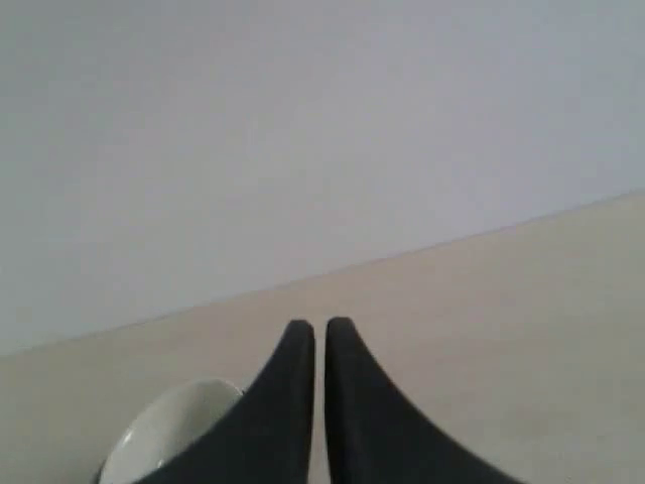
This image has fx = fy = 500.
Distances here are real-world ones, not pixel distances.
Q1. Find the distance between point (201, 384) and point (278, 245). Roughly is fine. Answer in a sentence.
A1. A straight line from point (201, 384) to point (278, 245) would be 13 inches long.

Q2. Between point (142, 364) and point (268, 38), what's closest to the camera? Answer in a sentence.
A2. Weighing point (142, 364) against point (268, 38) for camera distance, the nearer is point (268, 38).

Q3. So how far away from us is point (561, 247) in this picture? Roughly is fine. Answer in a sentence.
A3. Point (561, 247) is at a depth of 23 inches.

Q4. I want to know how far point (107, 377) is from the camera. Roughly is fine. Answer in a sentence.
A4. The camera sees point (107, 377) at a depth of 30 inches.

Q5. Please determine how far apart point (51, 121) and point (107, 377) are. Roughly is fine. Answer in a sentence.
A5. In the real scene, point (51, 121) and point (107, 377) are separated by 15 inches, point to point.

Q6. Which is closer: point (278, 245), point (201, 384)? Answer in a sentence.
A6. Between point (278, 245) and point (201, 384), the one more in the foreground is point (201, 384).

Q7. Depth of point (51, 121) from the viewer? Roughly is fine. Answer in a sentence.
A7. Point (51, 121) lies at roughly 29 inches from the camera.

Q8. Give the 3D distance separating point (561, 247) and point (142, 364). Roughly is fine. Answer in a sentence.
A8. The distance separating point (561, 247) and point (142, 364) is roughly 24 inches.

